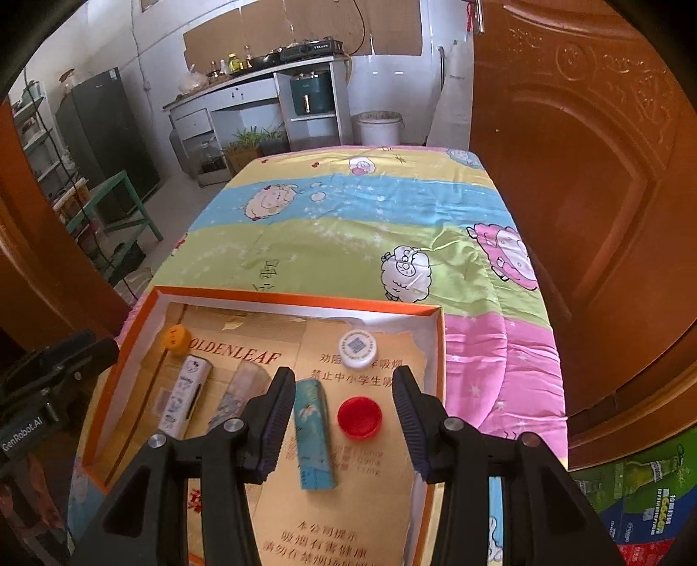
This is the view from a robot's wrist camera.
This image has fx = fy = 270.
Query: If the photo were rotated 90 degrees clockwise, would the yellow cap located at 175,341 appear below or above the red cap located at 360,417?
Result: above
Query: To centre the yellow cap located at 175,341 by extending the frame, which side should I extend, left or right?
Result: left
